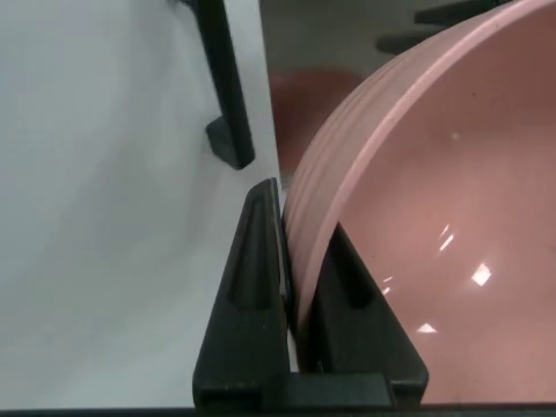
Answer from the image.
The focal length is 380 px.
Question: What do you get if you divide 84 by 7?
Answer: 84 divided by 7 is 12.

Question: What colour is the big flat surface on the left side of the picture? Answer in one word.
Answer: White

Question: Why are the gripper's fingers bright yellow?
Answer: They aren't yellow; they're black.

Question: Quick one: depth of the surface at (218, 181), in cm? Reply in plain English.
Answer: Somewhere near 21.5 cm.

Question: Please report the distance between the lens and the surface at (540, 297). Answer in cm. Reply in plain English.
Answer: 15.6 cm, roughly.

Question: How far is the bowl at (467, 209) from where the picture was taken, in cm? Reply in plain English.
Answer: 16.2 cm, roughly.

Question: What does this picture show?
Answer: A black gripper is at the rim of a shiny pink bowl, next to a flat white surface with a black bar-like part on it.

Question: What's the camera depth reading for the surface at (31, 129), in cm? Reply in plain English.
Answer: 12.2 cm.

